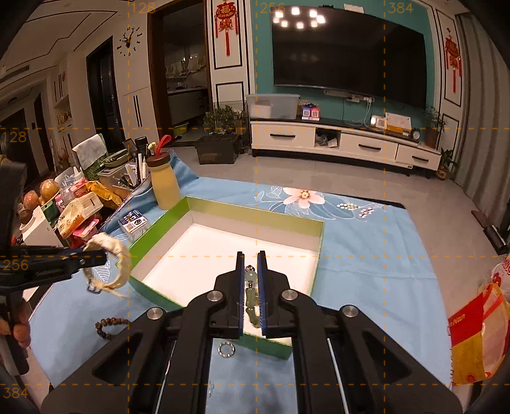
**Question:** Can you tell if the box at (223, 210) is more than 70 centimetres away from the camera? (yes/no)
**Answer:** no

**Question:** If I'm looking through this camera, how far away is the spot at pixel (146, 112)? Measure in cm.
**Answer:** 226.2 centimetres

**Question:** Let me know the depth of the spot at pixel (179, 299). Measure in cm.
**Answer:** 27.4 centimetres

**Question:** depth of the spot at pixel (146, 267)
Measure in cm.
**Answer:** 30.8 centimetres

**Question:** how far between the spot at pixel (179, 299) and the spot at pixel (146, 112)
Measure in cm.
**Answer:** 285.5 centimetres

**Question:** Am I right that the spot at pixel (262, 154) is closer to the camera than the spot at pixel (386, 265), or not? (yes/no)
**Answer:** no

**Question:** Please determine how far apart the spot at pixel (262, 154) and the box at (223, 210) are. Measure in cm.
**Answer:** 167.5 centimetres

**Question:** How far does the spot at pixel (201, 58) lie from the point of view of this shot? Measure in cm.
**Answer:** 302.8 centimetres

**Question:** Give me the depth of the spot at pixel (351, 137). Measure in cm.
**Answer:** 154.7 centimetres

